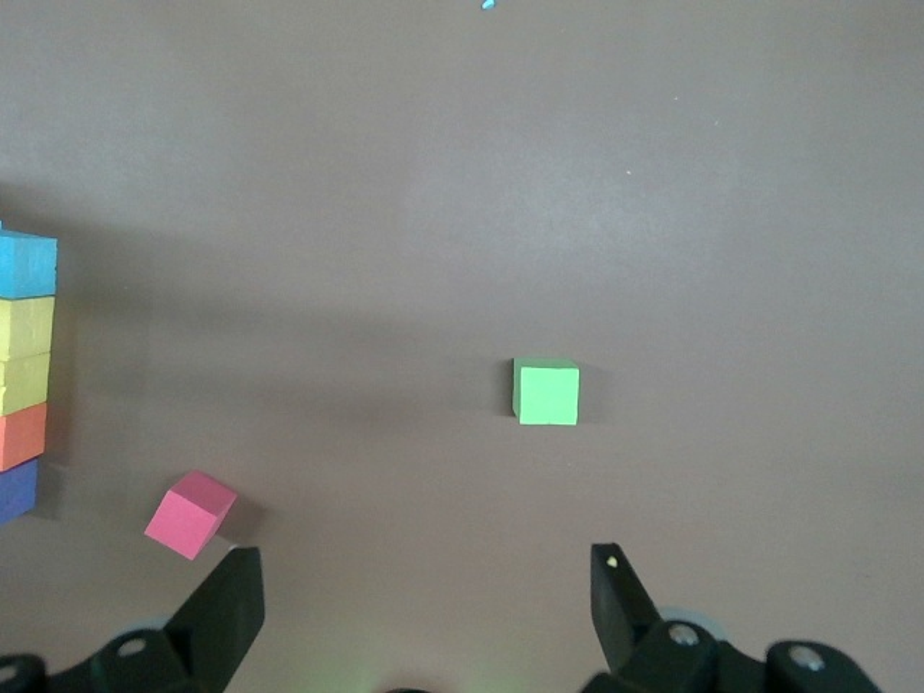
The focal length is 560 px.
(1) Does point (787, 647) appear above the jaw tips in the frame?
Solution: no
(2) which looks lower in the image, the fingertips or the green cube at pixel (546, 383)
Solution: the fingertips
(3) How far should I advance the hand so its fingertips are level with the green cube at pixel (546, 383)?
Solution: ~40.1 cm
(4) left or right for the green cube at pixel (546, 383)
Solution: right
